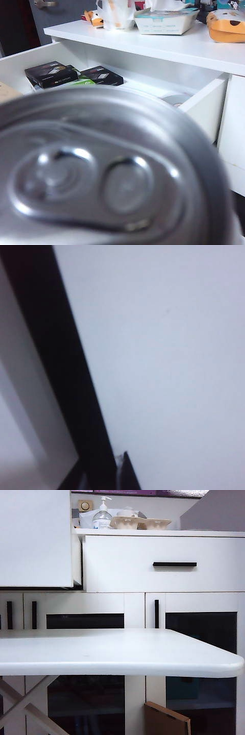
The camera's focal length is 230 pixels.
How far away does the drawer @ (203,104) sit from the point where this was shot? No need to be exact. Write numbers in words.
Thirty-nine centimetres
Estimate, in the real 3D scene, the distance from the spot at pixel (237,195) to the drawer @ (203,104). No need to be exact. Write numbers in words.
Twenty-five centimetres
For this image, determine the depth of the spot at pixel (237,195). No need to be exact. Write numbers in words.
Fifty-one centimetres
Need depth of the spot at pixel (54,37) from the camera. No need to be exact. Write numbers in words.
Seventy-five centimetres
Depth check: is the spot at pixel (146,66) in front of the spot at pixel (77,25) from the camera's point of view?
Yes
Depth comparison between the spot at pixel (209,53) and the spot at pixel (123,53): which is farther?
The spot at pixel (123,53)
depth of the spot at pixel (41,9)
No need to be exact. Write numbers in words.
One hundred thirty-seven centimetres
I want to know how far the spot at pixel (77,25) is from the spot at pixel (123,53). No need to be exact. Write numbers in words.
Twenty-three centimetres
